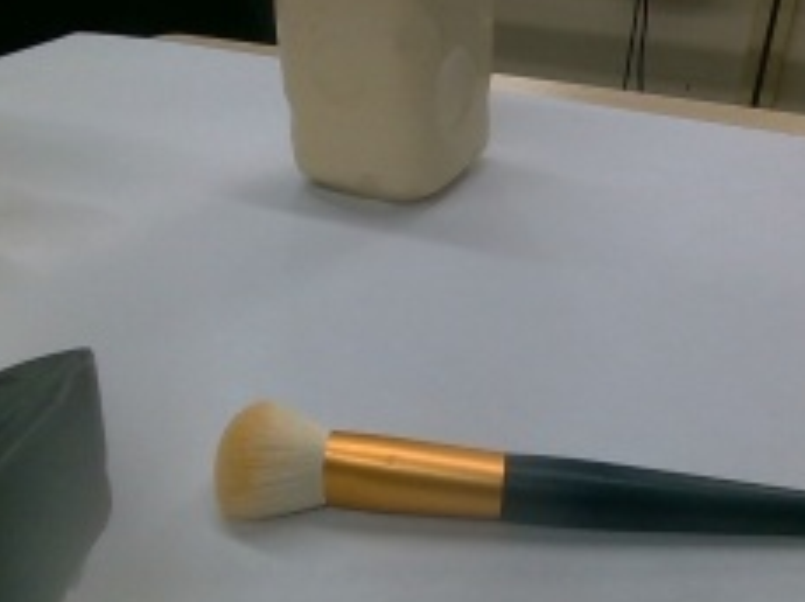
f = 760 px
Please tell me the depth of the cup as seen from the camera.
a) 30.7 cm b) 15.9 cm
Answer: a)
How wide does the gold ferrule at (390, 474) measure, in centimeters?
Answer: 1.8 cm.
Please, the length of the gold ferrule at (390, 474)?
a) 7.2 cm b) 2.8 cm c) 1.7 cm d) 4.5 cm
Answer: d)
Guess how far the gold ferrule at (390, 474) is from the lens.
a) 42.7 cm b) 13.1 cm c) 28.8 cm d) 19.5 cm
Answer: d)
